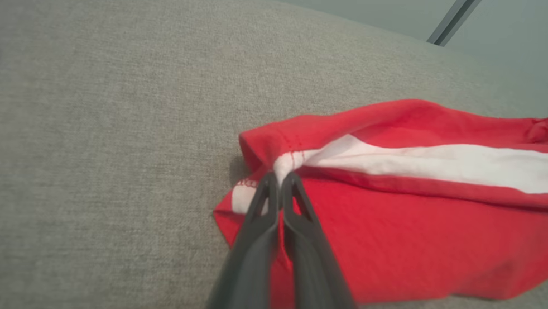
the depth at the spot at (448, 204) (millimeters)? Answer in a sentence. The spot at (448, 204) sits about 148 millimeters away.
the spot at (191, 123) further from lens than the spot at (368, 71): Nope.
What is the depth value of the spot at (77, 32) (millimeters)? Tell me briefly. 169 millimeters from the camera.
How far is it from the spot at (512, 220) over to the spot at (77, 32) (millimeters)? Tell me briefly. Roughly 285 millimeters in a straight line.
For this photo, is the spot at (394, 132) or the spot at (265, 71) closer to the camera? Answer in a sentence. I'd say the spot at (394, 132).
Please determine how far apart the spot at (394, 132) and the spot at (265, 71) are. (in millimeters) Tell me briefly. Estimated: 96 millimeters.
